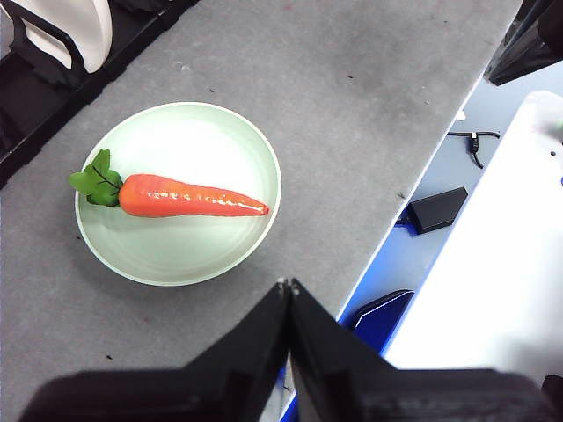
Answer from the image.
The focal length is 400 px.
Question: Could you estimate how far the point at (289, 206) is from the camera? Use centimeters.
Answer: The point at (289, 206) sits about 41.3 centimeters away.

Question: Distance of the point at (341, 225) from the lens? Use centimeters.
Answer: About 40.4 centimeters from the camera.

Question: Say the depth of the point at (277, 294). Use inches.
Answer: Approximately 4.6 inches.

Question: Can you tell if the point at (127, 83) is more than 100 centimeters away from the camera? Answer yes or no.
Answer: no

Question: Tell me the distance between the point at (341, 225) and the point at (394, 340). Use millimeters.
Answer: I'd say 118 millimeters.

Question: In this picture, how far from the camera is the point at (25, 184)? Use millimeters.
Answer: Close to 424 millimeters.

